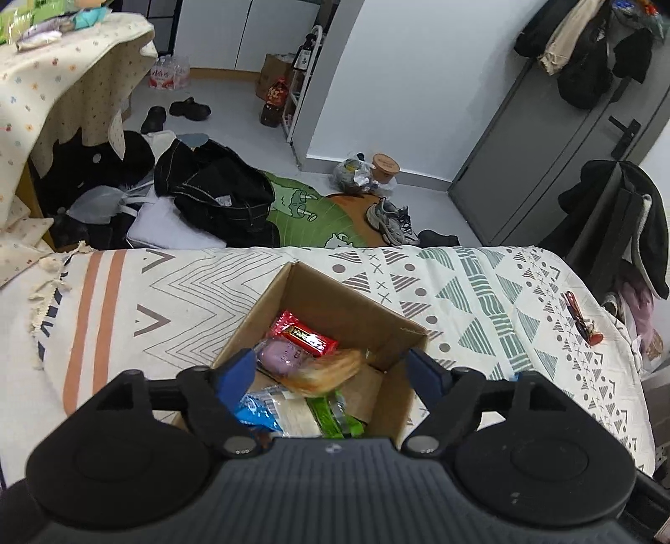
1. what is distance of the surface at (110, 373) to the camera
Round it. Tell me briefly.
Close to 9 inches.
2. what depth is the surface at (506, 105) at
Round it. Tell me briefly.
Somewhere near 49 inches.
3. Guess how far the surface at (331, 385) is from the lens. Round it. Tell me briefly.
Close to 11 inches.
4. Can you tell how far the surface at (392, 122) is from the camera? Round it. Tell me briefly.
I'd estimate 50 inches.
